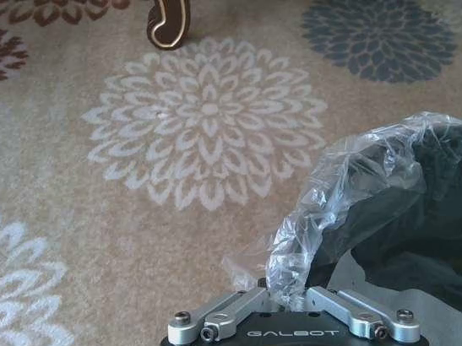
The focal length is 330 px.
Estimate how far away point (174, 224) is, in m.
0.508
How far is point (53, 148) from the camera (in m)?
0.565
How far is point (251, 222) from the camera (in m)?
0.519
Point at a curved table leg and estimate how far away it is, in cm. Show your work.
Position in the image: (168, 20)
Opposite edges: (148, 24), (188, 24)
Apparent span = 188 - 148 = 40 px
Real span: about 8.2 cm
Distance from the camera = focal length * real span / apparent span = 330 * 8.2 / 40 = 67.6 cm
